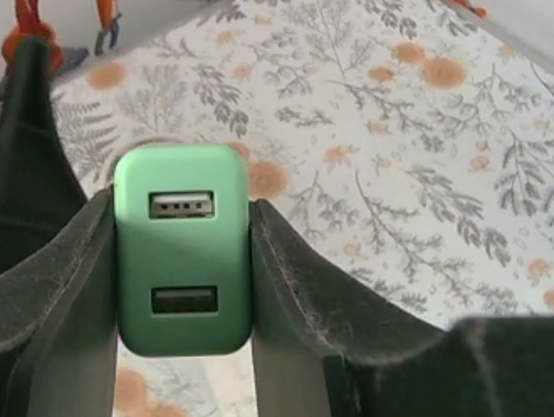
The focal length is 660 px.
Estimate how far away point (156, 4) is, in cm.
78.8
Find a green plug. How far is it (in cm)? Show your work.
Location: (178, 232)
Opposite edges: (179, 142), (185, 356)
Size in pixels = √((185 − 179)² + (356 − 142)²) = 214 px
Physical size ≈ 3.9 cm
Depth = focal length × physical size / size in pixels = 660 × 3.9 / 214 = 12.0 cm
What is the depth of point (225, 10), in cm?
73.0
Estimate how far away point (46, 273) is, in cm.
9.4
